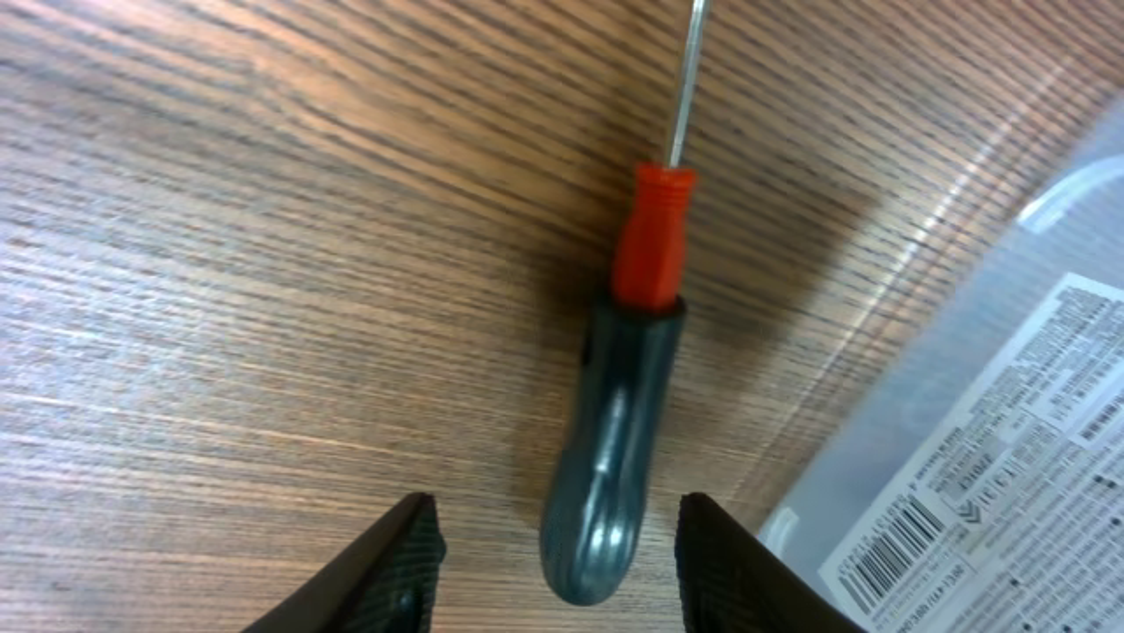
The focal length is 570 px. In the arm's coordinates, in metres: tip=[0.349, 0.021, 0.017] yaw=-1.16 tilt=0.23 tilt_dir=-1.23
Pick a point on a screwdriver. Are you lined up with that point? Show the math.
Screwdriver: pixel (599, 486)
Going straight down, the gripper lands at: (526, 409)
Error right in the picture ≈ 0.012 m
Error up in the picture ≈ -0.007 m
Picture right, in the arm's axes = (cos(yaw), sin(yaw)) = (cos(-1.16), sin(-1.16)) = (0.399, -0.917)
Picture up, in the arm's axes = (-sin(yaw), cos(yaw)) = (0.917, 0.399)
Move = error right × picture right + error up × picture up = 0.012 × (0.399, -0.917) + (-0.007) × (0.917, 0.399) = (-0.002, -0.014) m
Goal = tip + move = (0.349, 0.021) + (-0.002, -0.014) = (0.347, 0.007) m
Length of the move = √((-0.002)² + (-0.014)²) = 0.014 m
Lined up (within 0.02 m)? 0.014 < 0.02, so yes
